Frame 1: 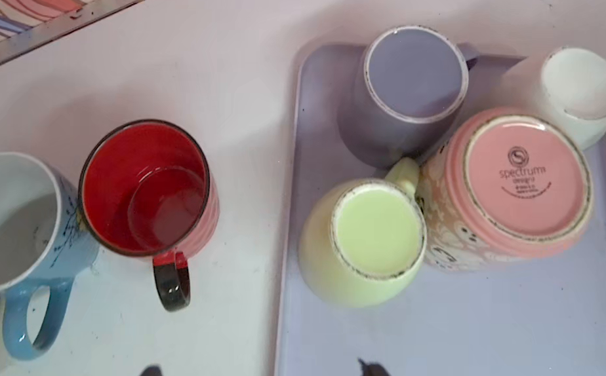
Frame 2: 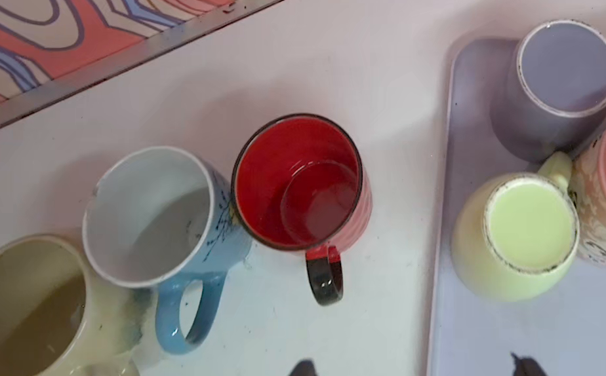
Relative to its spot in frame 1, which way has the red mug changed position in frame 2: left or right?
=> right
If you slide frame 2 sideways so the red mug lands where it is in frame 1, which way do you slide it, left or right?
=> left
